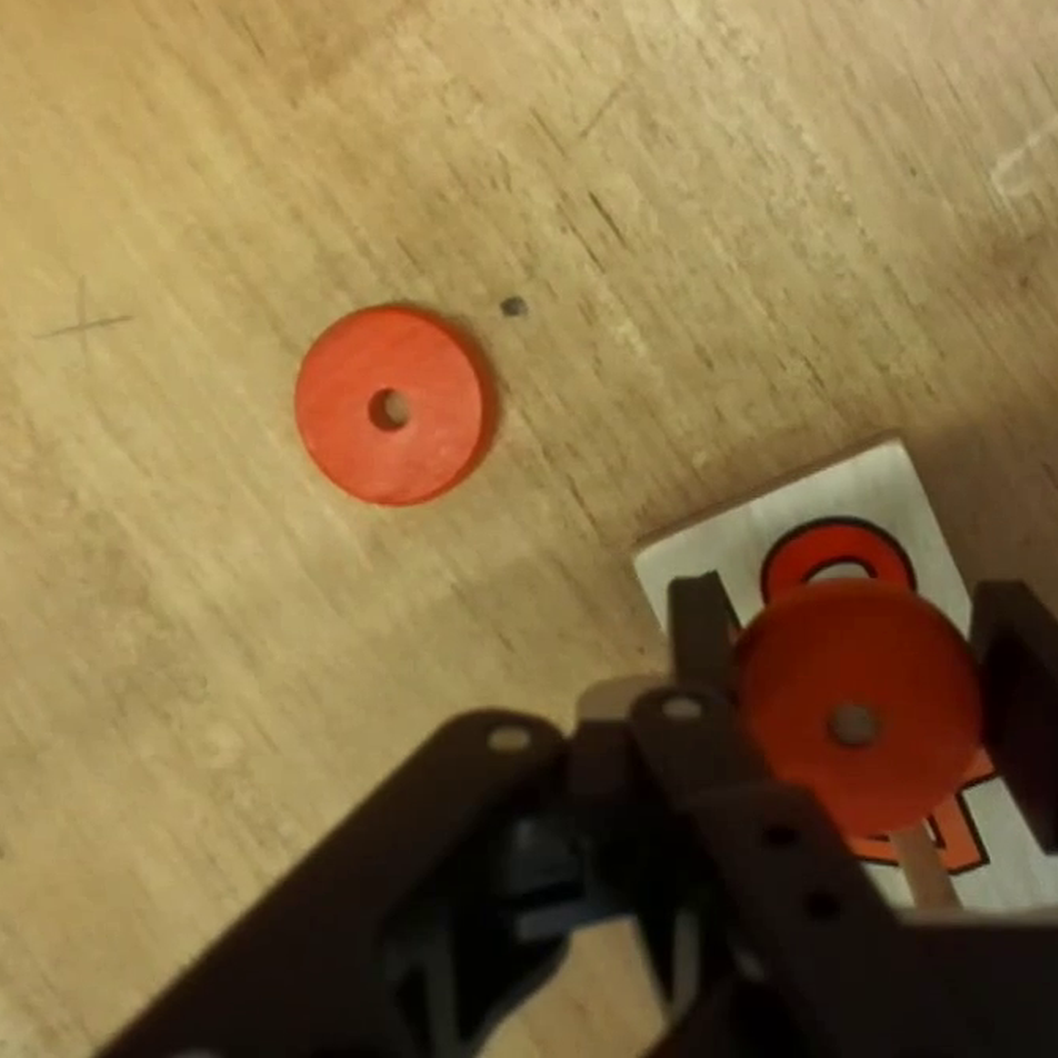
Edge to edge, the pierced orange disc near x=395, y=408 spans 4 cm.
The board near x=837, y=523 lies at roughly 21 cm from the camera.
